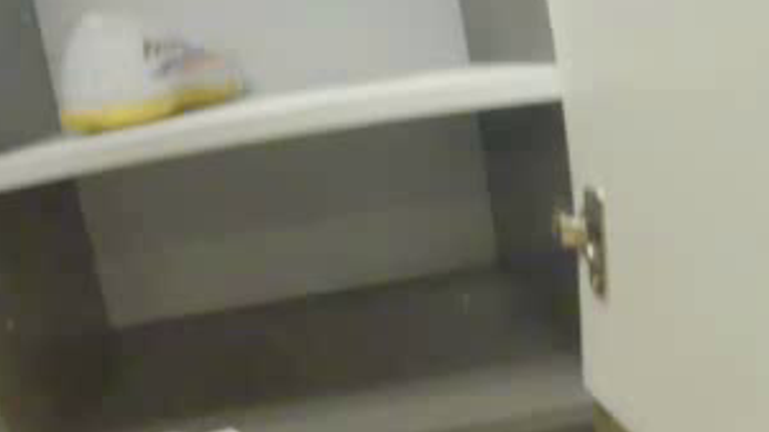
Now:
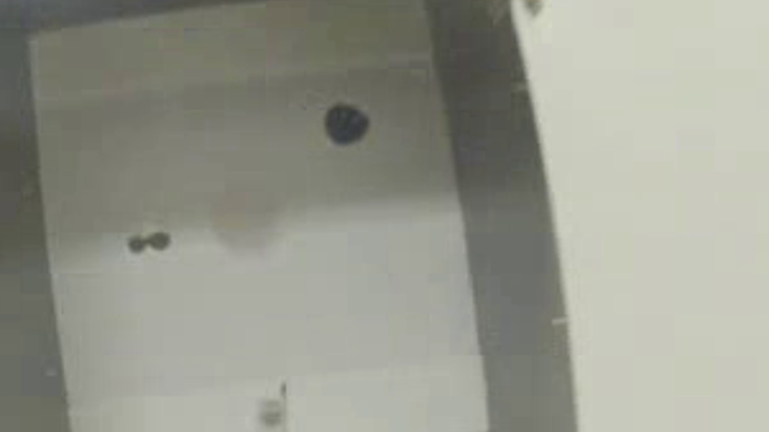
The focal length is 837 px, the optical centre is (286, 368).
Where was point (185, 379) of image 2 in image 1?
out of view
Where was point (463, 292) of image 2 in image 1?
out of view
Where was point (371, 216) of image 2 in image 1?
out of view
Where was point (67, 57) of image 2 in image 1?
out of view
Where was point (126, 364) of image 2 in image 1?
out of view
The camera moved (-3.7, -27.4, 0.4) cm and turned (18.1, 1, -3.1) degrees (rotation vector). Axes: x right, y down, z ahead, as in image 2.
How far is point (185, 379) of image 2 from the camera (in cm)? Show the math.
Match in image 1: out of view, so can't triangulate
Depth ≈ 69.5 cm
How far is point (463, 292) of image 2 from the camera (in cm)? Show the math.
Match in image 1: out of view, so can't triangulate
Depth ≈ 69.6 cm
